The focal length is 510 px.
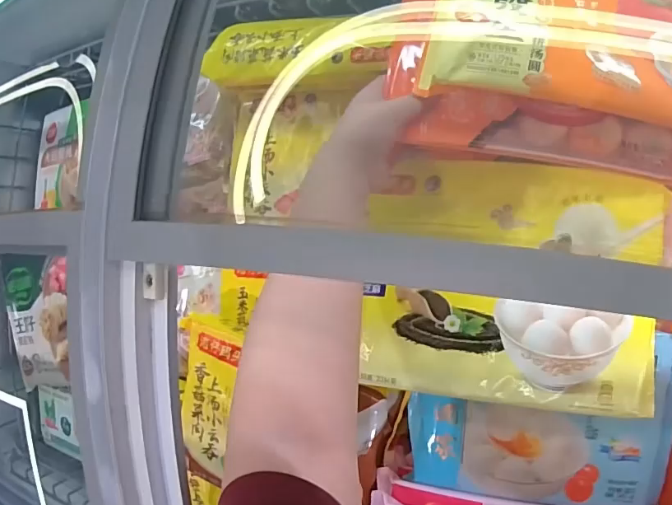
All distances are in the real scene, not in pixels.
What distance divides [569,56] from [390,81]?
0.14 meters

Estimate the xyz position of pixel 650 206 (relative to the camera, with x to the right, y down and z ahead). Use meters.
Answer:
(0.239, -0.044, 0.341)

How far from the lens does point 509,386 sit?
0.38 metres

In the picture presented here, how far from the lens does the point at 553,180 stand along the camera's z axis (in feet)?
1.25

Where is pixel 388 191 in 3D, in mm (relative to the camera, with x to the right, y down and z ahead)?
(44, -53, 443)

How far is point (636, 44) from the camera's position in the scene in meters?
0.31

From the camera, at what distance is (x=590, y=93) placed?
1.055 feet

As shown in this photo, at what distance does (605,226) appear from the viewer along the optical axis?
35.2 centimetres

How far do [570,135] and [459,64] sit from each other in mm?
104

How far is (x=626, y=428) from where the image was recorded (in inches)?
14.23

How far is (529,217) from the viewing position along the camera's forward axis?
0.38m

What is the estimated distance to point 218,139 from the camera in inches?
23.19

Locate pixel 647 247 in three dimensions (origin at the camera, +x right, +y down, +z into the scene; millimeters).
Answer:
(236, -10, 339)

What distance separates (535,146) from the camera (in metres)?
0.37
